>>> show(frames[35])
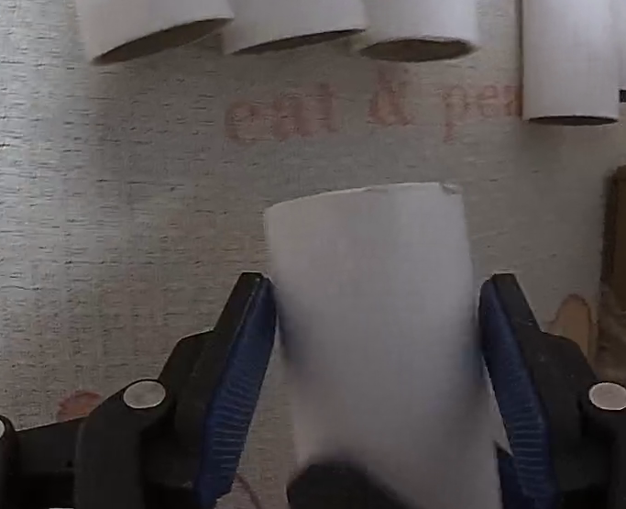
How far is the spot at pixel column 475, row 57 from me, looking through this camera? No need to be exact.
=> 0.22 m
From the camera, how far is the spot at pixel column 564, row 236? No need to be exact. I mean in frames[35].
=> 0.25 m
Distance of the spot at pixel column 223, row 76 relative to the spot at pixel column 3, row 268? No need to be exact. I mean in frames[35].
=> 0.09 m
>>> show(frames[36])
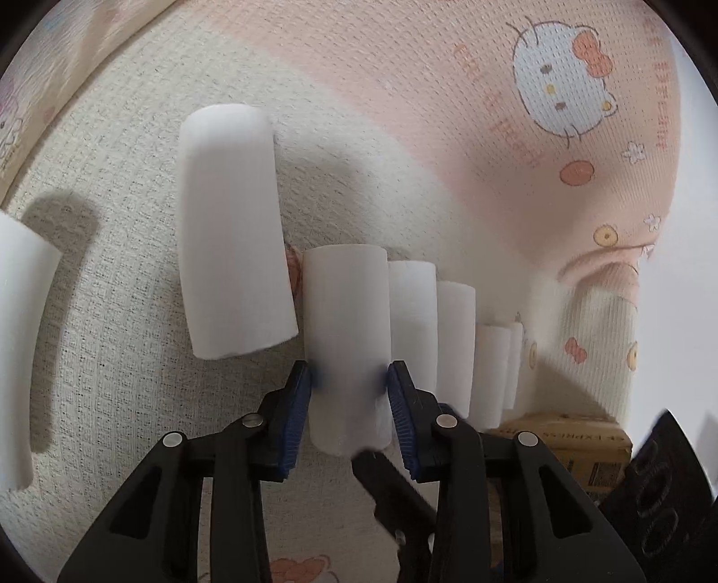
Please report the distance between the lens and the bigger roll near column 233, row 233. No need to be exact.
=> 0.09 m
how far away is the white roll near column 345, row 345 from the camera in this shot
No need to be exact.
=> 0.11 m
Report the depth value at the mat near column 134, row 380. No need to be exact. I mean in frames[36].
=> 0.09 m
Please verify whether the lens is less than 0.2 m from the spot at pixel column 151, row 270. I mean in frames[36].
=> yep
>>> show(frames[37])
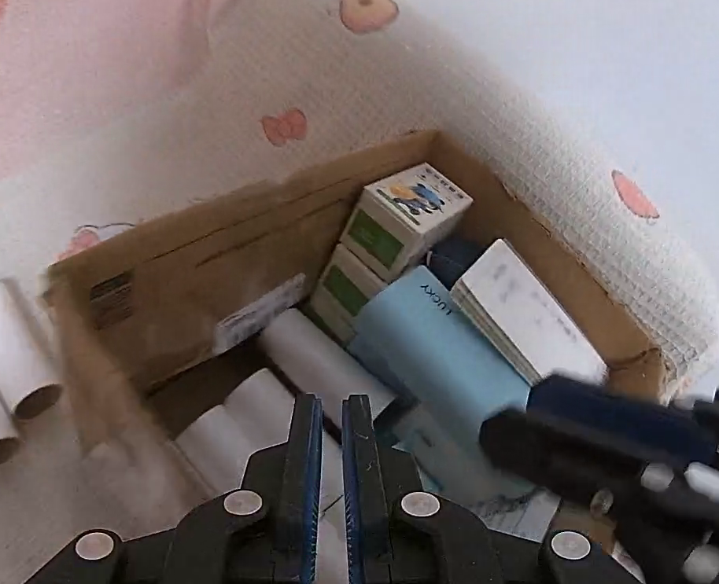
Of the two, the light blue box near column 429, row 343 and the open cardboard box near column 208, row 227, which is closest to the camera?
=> the open cardboard box
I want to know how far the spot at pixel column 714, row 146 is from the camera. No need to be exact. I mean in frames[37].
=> 0.36 m
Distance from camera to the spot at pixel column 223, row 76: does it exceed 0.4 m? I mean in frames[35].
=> nope
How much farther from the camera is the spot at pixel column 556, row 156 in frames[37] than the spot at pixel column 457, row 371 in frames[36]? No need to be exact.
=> 0.15 m
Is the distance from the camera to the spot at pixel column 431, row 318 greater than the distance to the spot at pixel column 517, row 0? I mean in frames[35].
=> nope
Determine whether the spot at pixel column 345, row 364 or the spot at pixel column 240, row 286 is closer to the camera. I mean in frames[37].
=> the spot at pixel column 240, row 286
